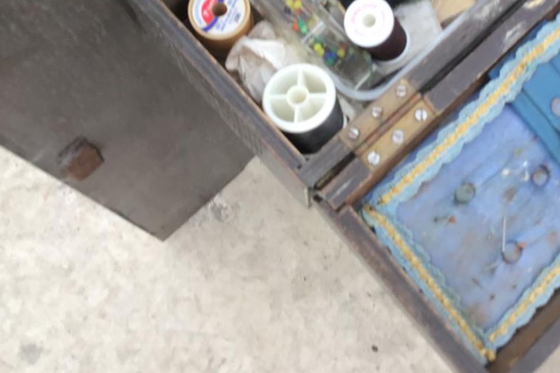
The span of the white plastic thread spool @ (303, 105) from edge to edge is 1.5 inches.
